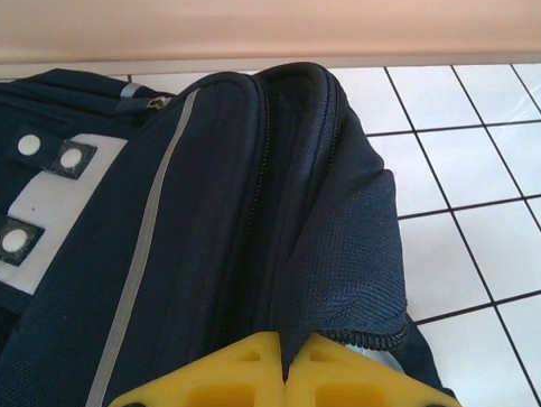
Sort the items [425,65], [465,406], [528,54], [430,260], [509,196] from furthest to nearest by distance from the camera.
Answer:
[528,54], [425,65], [509,196], [430,260], [465,406]

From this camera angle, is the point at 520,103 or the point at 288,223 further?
the point at 520,103

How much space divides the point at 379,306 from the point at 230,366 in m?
0.036

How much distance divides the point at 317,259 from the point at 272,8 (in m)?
0.436

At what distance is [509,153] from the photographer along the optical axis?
1.684 ft

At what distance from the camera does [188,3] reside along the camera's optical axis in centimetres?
43.8

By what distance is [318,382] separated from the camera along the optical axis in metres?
0.071

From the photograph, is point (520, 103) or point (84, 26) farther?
point (520, 103)

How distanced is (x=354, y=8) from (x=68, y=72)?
312 millimetres

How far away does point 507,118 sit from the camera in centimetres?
54.0

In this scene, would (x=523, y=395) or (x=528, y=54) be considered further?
(x=528, y=54)

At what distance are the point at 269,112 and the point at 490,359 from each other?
354 millimetres

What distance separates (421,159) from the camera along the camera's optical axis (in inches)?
18.86

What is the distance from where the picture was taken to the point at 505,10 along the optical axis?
55.7cm

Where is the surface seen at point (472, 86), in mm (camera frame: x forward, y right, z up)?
(554, 257, 149)

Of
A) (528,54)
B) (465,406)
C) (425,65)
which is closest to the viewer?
(465,406)

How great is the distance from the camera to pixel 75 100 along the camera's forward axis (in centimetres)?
35.9

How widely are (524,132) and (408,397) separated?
565mm

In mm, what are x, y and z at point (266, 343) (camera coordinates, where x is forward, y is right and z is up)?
(85, -1, -27)

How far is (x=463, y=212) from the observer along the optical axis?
0.458m

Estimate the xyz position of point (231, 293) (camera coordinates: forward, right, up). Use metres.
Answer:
(0.126, -0.011, -0.025)

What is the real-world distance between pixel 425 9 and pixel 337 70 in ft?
0.432

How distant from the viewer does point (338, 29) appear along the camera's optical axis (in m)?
0.520
